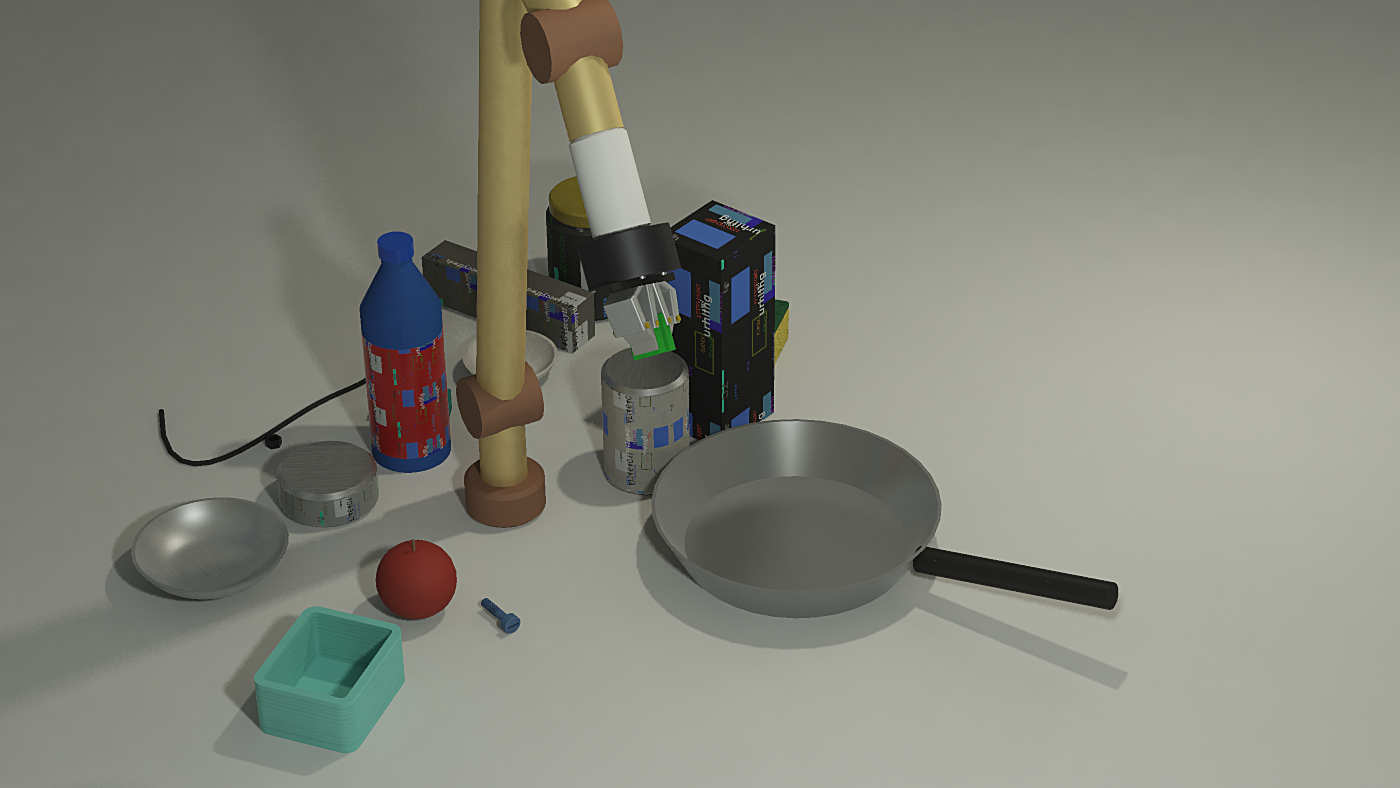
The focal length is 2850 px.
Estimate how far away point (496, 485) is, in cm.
239.1
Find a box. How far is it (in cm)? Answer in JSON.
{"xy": [545, 302], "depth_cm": 260.6}
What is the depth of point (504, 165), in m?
2.18
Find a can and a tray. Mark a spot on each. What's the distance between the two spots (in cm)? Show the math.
Can: pixel (327, 483), depth ≈ 239.7 cm
Tray: pixel (330, 679), depth ≈ 223.7 cm
Offset in the image plane ≈ 15.1 cm
Depth offset = 239.7 - 223.7 = 16.0 cm
Straight-line distance = sqrt(offset in the image plane^2 + depth offset^2) = sqrt(15.1^2 + 16.0^2) = 22.0 cm
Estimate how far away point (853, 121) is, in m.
2.98
